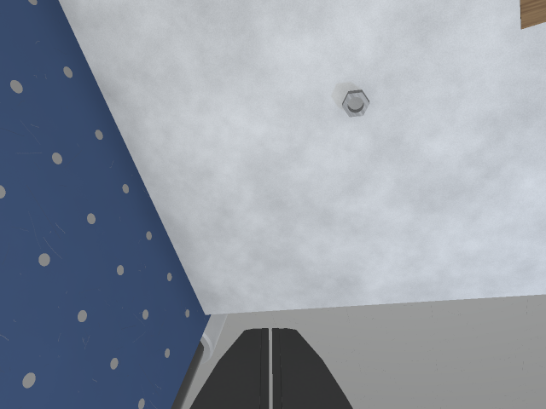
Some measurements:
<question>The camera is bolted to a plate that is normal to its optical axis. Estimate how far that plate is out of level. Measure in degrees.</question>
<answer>32</answer>
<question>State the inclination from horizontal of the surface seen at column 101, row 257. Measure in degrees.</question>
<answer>90</answer>
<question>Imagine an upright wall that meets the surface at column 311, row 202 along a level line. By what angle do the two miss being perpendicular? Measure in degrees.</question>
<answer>0</answer>
